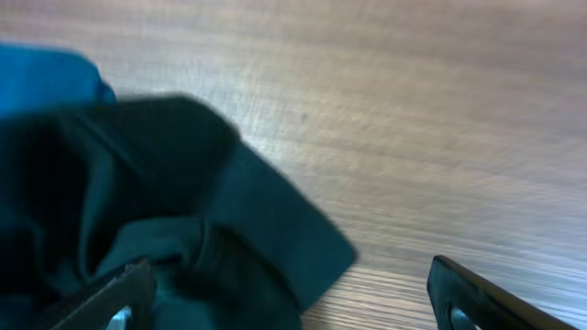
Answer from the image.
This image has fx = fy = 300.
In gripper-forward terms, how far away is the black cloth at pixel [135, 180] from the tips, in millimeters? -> ~48 millimeters.
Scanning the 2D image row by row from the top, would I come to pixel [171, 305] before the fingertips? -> No.
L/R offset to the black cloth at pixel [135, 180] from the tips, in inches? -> Left: 2.8 inches.
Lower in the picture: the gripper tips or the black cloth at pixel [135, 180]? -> The gripper tips.
